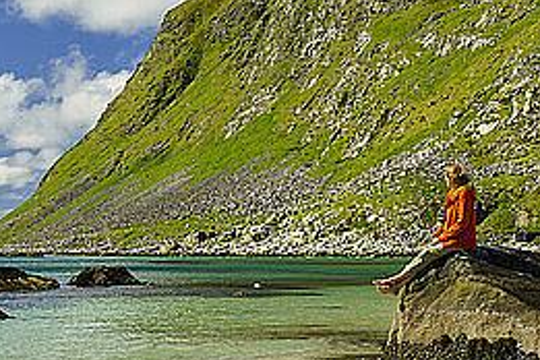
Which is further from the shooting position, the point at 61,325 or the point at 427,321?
the point at 61,325

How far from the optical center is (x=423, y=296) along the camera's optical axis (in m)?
16.0

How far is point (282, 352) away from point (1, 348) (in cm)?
979

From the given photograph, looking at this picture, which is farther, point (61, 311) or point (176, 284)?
point (176, 284)

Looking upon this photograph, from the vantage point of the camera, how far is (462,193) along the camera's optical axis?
16.4 m

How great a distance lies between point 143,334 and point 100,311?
40.3 ft

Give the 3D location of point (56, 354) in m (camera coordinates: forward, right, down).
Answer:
(26.37, -6.80, 5.55)

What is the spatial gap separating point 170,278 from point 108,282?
1270cm

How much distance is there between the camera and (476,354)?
566 inches

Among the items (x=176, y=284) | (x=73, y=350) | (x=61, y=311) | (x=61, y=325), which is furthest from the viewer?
(x=176, y=284)

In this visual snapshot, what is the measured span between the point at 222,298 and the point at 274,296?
3.27 metres

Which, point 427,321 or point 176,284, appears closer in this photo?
point 427,321

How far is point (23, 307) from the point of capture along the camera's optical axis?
4660cm

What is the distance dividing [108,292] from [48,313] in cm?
1751

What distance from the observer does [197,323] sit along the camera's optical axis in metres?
35.9

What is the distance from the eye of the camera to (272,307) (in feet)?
144

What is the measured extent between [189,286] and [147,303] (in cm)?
1638

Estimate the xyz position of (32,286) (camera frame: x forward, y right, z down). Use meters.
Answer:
(61.70, -17.90, 7.96)

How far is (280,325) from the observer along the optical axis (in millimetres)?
34246

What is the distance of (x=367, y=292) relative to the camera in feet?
173

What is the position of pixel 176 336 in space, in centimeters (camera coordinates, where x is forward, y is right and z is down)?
(3120, -352, 589)

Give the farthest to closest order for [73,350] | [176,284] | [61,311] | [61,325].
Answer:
[176,284]
[61,311]
[61,325]
[73,350]

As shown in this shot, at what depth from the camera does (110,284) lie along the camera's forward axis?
68.0 m
